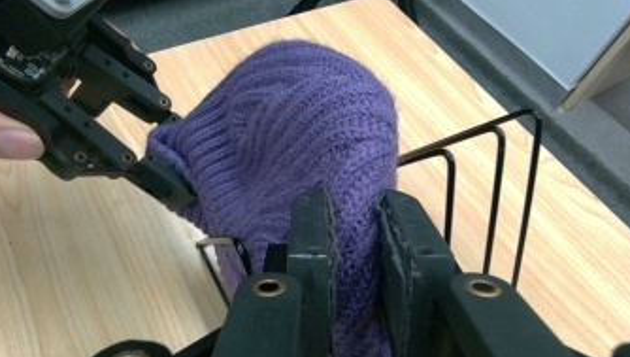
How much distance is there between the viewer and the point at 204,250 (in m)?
0.324

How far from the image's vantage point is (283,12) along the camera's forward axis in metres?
1.519

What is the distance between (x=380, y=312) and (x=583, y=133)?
1.477 meters

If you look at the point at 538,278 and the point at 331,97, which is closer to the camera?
the point at 331,97

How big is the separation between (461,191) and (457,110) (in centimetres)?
10.7

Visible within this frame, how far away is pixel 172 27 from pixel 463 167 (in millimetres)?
1283

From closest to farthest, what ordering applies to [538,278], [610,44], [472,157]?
[538,278] < [472,157] < [610,44]

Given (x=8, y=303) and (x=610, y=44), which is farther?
(x=610, y=44)

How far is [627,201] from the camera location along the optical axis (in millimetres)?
1163

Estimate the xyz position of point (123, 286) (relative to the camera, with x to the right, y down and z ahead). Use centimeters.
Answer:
(-14.3, 8.0, 30.2)

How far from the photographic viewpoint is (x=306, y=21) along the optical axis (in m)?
0.504

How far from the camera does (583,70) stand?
1243 mm

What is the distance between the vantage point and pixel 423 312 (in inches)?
2.96

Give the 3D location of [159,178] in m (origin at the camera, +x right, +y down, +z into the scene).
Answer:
(-0.082, 0.000, 0.216)

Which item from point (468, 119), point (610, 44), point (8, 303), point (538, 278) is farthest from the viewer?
point (610, 44)

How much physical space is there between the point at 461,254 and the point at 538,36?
1252 millimetres

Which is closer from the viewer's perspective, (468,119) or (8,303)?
(8,303)

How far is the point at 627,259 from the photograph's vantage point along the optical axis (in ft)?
1.193

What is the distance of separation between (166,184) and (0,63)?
86 mm

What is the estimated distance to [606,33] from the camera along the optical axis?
1150mm

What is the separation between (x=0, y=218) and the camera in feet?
1.056

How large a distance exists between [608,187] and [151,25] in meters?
1.522

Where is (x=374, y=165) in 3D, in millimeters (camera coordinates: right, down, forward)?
(16, -3, 109)
